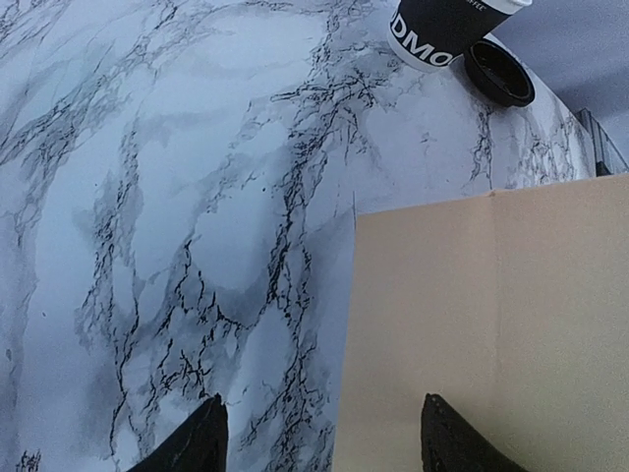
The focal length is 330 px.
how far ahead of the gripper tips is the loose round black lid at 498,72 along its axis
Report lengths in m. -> 0.281
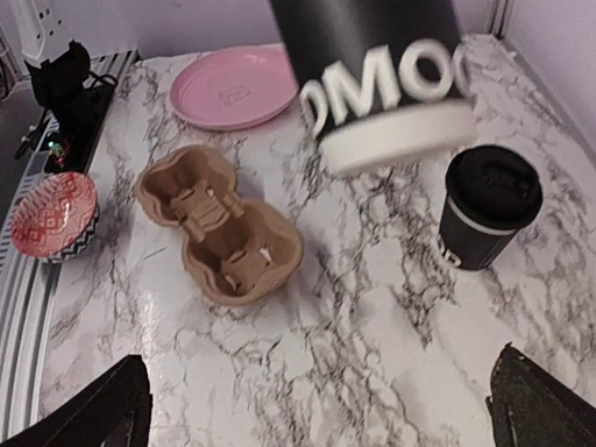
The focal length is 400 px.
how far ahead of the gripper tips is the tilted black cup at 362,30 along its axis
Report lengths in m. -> 0.069
